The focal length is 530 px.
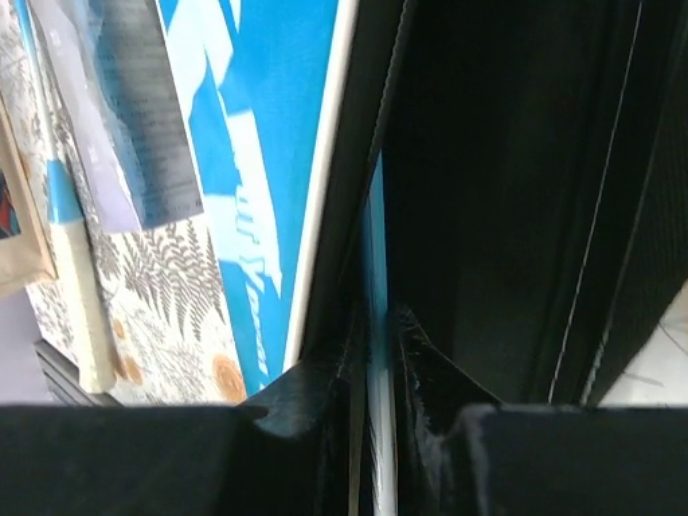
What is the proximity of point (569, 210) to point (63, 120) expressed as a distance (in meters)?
0.379

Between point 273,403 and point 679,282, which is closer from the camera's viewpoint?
point 273,403

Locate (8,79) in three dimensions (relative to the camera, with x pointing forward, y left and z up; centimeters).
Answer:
(45.8, 28.3, 15.1)

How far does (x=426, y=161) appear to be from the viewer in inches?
6.79

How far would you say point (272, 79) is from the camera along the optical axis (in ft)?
0.426

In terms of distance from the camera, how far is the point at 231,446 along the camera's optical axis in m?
0.038

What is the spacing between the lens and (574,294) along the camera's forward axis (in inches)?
5.88

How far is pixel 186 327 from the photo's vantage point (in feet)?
1.174

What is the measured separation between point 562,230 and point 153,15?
0.207m

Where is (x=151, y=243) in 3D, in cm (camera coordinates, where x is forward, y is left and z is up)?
(35.5, 12.6, 0.9)

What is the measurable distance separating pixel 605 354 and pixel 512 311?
0.030 m

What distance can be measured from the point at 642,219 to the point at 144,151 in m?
0.211

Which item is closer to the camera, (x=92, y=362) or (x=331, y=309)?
(x=331, y=309)

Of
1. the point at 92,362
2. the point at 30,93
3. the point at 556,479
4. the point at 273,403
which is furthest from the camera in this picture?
the point at 92,362

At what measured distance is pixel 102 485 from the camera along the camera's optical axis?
1.26 inches

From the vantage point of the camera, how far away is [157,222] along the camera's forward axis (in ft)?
0.842

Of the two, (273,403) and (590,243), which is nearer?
(273,403)

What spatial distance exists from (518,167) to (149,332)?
33.8 centimetres

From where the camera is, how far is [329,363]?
100mm

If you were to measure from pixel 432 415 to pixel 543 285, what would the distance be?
0.097 m

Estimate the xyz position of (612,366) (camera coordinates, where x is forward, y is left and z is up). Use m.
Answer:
(0.148, -0.078, -0.032)

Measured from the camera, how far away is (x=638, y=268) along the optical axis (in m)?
0.134

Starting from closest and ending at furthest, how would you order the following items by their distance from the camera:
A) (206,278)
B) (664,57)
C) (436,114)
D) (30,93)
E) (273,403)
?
1. (273,403)
2. (664,57)
3. (436,114)
4. (206,278)
5. (30,93)
